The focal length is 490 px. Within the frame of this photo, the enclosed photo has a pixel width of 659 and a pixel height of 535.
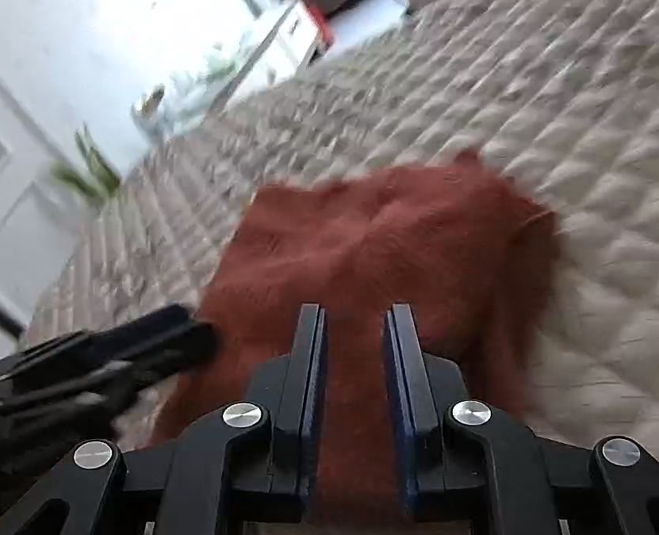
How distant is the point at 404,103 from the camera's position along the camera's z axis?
37.8cm

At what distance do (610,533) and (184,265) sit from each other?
15.37 inches

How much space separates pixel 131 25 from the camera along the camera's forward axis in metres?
2.137

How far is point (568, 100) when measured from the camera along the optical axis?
26.5 cm

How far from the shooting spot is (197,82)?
2359 millimetres

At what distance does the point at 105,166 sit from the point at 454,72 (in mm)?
1796

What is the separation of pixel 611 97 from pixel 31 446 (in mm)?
332

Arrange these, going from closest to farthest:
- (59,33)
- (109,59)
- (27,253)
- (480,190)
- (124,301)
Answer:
(480,190) → (124,301) → (27,253) → (59,33) → (109,59)

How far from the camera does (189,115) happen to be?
2.033 meters

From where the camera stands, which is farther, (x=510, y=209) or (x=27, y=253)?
(x=27, y=253)

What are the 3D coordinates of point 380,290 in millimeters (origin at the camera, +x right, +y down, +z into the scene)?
(20, 9, 196)

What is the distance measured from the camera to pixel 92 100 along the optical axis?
1.886m

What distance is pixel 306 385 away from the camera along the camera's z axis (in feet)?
0.315

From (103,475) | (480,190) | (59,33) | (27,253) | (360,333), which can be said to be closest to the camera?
(103,475)

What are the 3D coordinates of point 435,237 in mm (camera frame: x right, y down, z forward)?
(44, -12, 199)

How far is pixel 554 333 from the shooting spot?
183 millimetres

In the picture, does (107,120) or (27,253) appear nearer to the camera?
(27,253)

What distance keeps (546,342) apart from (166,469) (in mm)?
157

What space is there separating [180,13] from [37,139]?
1.316 metres

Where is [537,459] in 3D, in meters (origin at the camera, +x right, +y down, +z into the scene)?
(0.033, 0.032, 0.070)

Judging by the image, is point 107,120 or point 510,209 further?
point 107,120

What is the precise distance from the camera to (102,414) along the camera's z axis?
0.154 m

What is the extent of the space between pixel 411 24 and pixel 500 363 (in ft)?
1.464
